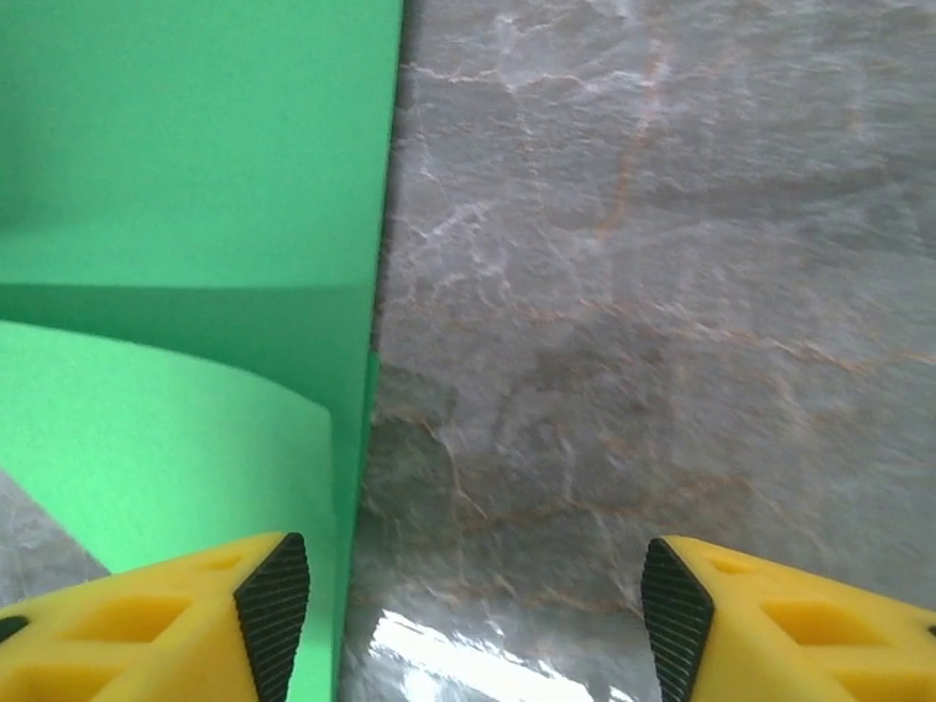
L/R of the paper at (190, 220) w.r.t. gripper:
left
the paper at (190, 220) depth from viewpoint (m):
0.136
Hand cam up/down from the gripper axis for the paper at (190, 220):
up
